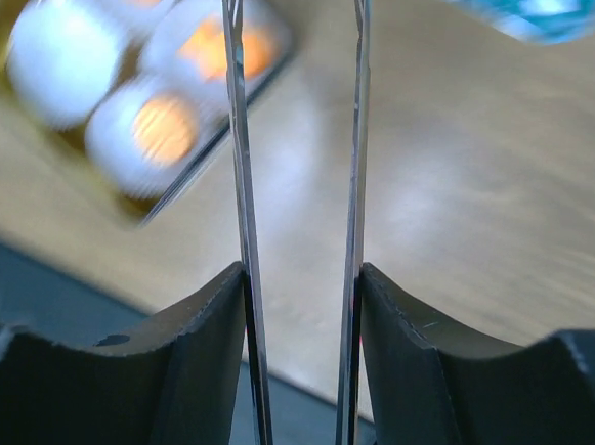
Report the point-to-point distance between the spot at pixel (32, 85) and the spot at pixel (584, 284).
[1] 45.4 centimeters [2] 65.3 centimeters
1
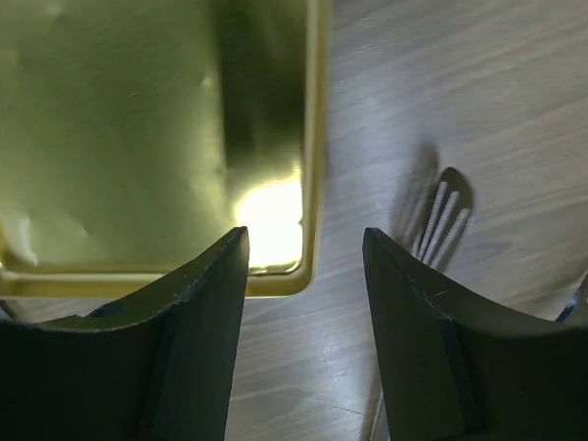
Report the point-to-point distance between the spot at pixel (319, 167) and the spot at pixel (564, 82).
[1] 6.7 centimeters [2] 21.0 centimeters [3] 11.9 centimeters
3
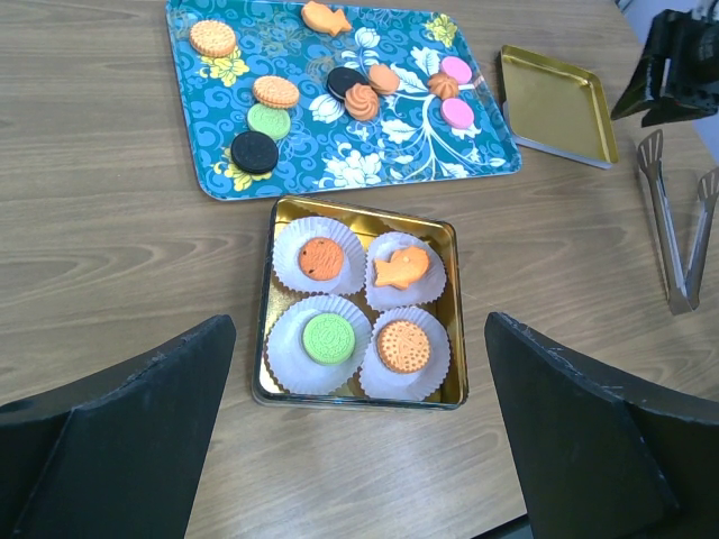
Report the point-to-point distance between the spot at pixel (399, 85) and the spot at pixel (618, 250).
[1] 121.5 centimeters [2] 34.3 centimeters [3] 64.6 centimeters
2
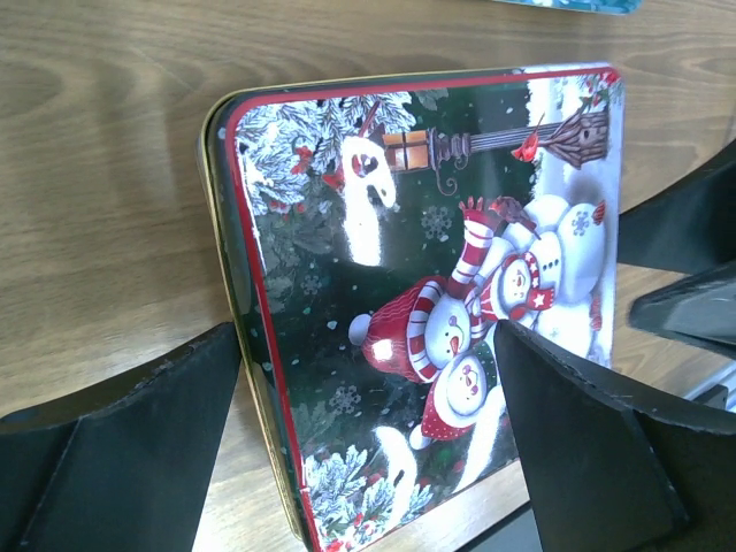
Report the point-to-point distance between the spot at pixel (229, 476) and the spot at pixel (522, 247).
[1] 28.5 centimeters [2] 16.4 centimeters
2
